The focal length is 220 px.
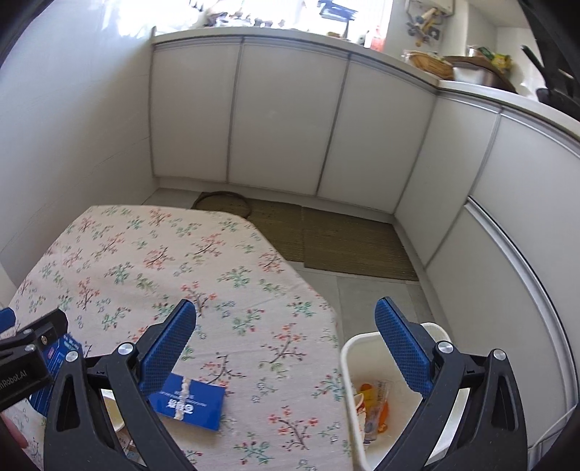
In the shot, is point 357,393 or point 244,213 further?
point 244,213

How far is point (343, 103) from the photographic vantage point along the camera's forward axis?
2.360 ft

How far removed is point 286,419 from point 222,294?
19.7 centimetres

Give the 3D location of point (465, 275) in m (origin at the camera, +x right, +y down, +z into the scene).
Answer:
(0.531, 0.107, 0.496)

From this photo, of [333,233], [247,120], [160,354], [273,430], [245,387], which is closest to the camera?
[160,354]

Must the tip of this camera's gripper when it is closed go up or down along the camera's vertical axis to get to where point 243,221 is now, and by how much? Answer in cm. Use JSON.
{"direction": "up", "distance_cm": 7.4}

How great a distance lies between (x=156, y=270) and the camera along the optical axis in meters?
0.316

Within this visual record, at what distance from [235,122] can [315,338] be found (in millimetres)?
822

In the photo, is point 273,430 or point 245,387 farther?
point 245,387

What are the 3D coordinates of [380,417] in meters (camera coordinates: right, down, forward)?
(0.218, 0.407, 0.354)

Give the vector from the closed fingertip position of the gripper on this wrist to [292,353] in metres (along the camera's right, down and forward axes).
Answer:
(0.008, 0.110, 0.134)

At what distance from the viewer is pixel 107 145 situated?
560 mm

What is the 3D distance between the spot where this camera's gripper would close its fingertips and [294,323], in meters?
0.190

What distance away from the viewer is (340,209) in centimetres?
104.3

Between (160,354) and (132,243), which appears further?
(132,243)

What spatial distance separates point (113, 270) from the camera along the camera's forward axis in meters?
0.290

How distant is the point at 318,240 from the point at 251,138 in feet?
1.618

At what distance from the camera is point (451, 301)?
0.533 meters

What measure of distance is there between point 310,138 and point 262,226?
40.4cm

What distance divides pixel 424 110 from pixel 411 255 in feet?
2.088

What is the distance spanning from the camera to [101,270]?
28.3cm

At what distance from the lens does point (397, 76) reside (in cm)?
61.7

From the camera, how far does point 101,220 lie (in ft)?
1.240

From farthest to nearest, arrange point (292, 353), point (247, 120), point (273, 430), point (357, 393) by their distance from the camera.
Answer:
point (247, 120) → point (357, 393) → point (292, 353) → point (273, 430)

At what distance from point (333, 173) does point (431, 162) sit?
0.427 metres

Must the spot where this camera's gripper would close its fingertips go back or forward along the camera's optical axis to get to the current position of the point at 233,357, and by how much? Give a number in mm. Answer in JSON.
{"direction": "forward", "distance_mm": 116}

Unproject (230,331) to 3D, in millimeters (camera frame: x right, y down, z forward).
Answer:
(-73, 122, 273)
